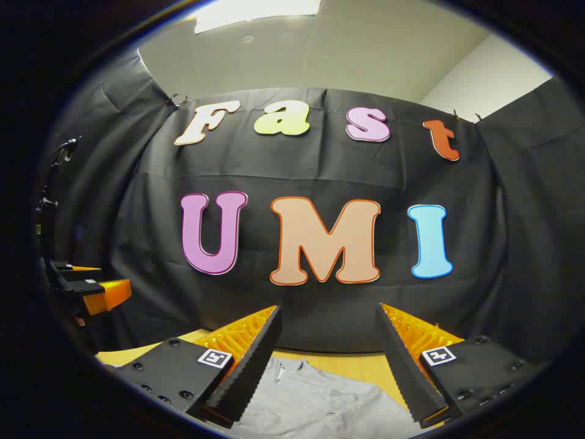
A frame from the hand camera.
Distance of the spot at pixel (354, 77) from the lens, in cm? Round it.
172 cm
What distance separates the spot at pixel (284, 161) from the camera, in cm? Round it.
73 cm
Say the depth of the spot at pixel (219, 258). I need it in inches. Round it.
26 in
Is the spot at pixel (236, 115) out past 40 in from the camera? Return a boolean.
false
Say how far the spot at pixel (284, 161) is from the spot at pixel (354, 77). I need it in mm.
2120 mm
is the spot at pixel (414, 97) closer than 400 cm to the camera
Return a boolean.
true
